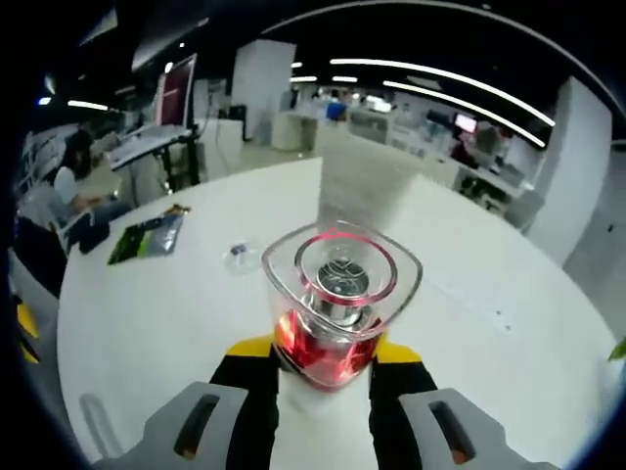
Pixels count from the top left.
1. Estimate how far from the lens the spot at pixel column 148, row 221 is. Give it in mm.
302 millimeters
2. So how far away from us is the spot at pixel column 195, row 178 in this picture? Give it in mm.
670 millimeters
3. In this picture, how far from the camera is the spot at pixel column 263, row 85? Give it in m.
3.123 meters
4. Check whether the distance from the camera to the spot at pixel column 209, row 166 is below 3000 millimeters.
Yep
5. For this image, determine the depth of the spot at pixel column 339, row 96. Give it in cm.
382.4 centimeters
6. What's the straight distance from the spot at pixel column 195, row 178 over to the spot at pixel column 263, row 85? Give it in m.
3.901 meters
